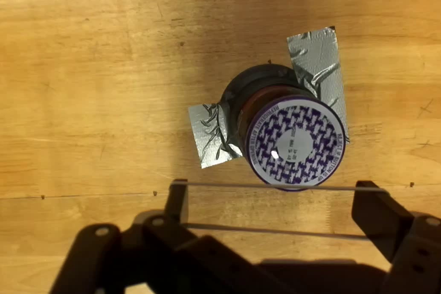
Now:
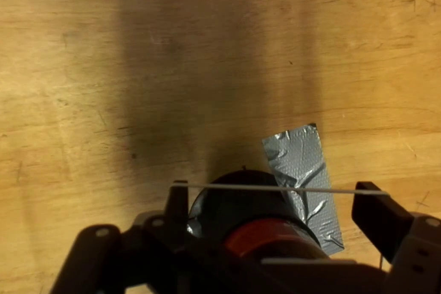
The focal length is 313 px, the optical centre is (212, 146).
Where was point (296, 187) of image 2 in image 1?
[312, 82]
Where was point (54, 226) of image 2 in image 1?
[117, 96]
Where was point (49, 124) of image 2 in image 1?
[120, 12]
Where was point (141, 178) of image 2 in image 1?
[186, 63]
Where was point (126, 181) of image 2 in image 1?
[174, 64]
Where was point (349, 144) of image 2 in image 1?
[363, 48]
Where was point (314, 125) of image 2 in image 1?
[333, 28]
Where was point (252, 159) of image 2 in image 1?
[277, 55]
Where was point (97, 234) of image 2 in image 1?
on the gripper
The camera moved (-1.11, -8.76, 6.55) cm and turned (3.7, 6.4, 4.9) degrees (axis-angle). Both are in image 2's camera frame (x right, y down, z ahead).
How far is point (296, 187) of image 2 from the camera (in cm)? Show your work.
Same point in image 1: (312, 82)
Lens distortion: small
Without the rotation = (312, 82) rotated by (-3.7, -6.4, -4.9) degrees = (269, 98)
Disparity in y = 98 - 187 = -89 px
Pixels from centre = 98 - 146 = -48 px
Depth = (focal length * move down - pixels from centre * move ahead) / disparity = (313 * (-8.76) - (-48) * 6.55) / (-89) = (-2741.88 - (-314.4)) / (-89) = -2427.48 / (-89) = 27.3 cm
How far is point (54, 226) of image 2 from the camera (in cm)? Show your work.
Same point in image 1: (117, 96)
Lens distortion: small
Without the rotation = (117, 96) rotated by (-3.7, -6.4, -4.9) degrees = (75, 125)
Disparity in y = 125 - 226 = -101 px
Pixels from centre = 125 - 146 = -21 px
Depth = (focal length * move down - pixels from centre * move ahead) / disparity = (313 * (-8.76) - (-21) * 6.55) / (-101) = (-2741.88 - (-137.55)) / (-101) = -2604.33 / (-101) = 25.8 cm
